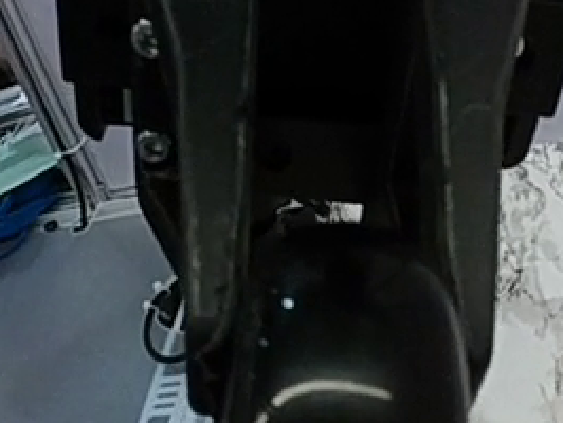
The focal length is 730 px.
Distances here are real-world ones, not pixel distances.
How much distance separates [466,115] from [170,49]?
0.04 m

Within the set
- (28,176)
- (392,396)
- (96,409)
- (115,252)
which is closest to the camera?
(392,396)

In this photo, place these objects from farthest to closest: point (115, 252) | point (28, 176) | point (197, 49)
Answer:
point (28, 176)
point (115, 252)
point (197, 49)

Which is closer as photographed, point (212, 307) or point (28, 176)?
point (212, 307)

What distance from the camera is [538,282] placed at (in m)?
0.52

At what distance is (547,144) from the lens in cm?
66.7

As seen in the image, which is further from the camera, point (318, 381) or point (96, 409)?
point (96, 409)

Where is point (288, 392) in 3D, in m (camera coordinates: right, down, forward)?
(0.001, 0.017, 0.067)

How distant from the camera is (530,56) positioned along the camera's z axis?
14.8cm

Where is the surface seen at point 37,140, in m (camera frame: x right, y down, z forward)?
(-0.336, -0.095, 0.961)

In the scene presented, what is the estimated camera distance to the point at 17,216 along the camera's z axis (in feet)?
2.76

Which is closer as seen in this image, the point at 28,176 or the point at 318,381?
the point at 318,381

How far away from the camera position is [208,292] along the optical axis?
70 millimetres

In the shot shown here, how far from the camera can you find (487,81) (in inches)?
3.52

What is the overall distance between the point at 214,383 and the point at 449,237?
0.097 ft

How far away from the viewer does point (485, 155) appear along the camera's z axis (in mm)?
84

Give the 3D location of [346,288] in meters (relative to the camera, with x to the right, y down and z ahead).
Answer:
(0.006, 0.008, 0.073)

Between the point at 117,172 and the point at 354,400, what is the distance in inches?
31.33

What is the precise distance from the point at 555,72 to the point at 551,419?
331 millimetres

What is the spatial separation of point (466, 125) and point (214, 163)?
31 mm

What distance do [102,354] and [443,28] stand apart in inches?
22.43

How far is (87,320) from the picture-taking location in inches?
26.12

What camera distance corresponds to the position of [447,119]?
86 mm
